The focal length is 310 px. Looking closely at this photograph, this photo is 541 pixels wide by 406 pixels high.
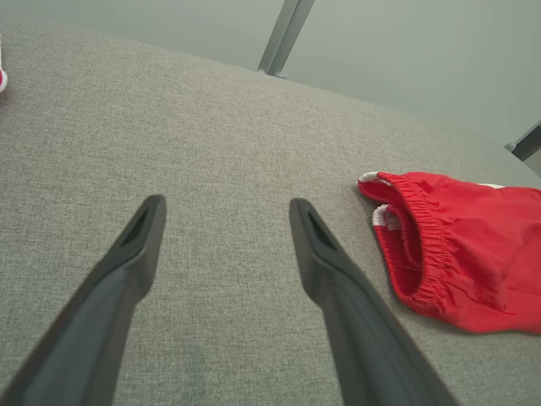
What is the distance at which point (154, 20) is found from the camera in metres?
0.591

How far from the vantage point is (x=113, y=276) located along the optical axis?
0.067 metres

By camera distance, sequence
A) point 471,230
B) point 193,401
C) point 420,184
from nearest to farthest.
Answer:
1. point 193,401
2. point 471,230
3. point 420,184

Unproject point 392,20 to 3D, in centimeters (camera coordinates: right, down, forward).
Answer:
(27.9, -42.3, 74.4)

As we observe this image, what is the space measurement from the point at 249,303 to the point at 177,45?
0.637 meters

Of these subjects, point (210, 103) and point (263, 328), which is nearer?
point (263, 328)

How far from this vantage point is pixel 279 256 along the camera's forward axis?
216mm

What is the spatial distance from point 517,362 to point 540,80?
105.6 cm

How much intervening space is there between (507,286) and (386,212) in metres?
0.108

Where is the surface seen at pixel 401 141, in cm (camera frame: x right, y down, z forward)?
(16.6, -8.0, 42.5)

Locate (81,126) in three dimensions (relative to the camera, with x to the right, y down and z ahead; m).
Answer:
(-0.141, -0.058, 0.211)

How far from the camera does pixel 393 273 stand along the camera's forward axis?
0.795 feet

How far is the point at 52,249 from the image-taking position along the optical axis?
152mm

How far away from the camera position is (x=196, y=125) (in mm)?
268

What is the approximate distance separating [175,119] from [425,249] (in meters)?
0.217

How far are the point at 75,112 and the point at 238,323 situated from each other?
197mm

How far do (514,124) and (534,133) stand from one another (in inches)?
4.94

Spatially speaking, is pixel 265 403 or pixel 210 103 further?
pixel 210 103

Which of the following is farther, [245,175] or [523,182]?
[523,182]

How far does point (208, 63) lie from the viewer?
382 mm

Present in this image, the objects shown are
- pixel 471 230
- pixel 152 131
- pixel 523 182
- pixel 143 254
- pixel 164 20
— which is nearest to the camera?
pixel 143 254

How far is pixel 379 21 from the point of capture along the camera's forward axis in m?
0.738

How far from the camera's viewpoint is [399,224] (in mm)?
267
